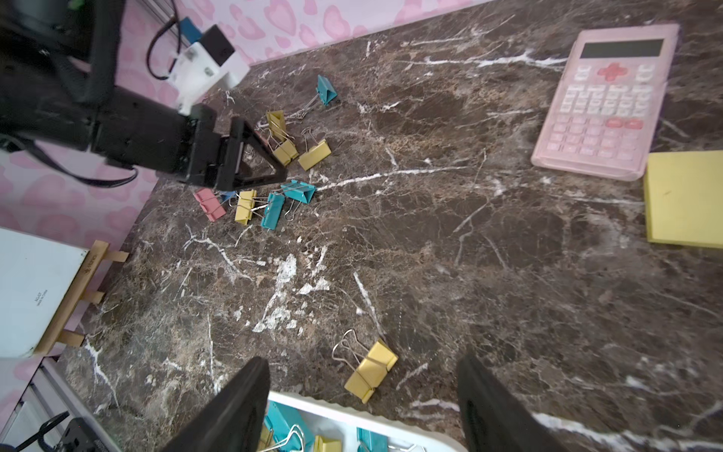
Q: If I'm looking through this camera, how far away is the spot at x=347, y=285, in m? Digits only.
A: 0.299
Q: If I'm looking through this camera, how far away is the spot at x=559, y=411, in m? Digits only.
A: 0.190
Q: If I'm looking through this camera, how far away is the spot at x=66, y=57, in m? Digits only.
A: 0.172
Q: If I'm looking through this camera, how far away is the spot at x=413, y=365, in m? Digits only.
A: 0.241
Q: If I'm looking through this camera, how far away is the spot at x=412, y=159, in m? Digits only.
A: 0.328
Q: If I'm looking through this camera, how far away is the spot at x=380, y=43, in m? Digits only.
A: 0.449
